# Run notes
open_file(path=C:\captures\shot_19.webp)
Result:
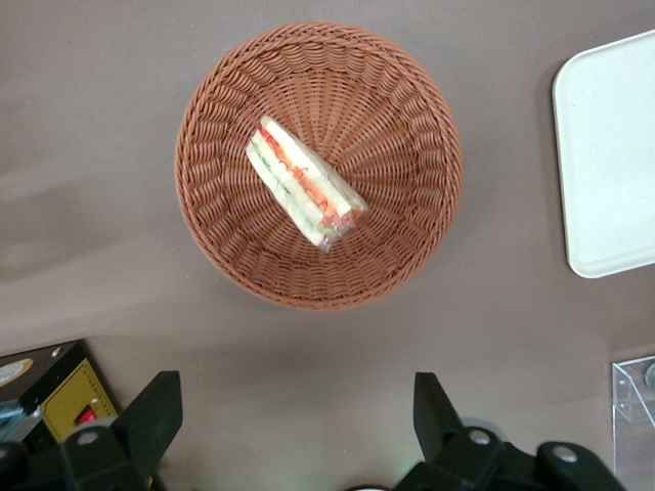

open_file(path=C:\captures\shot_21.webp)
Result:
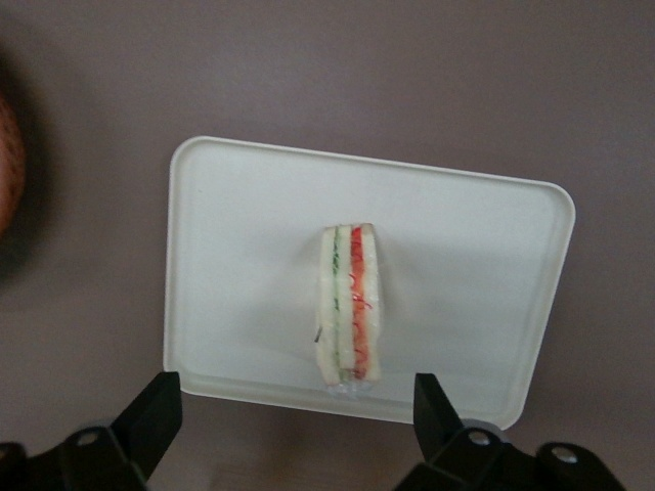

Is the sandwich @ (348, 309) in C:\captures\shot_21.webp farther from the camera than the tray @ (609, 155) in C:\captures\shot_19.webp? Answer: No.
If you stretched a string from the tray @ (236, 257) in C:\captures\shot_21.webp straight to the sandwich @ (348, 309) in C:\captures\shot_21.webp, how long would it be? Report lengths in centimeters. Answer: 13.4
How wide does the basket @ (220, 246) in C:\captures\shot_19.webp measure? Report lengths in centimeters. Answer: 28.8
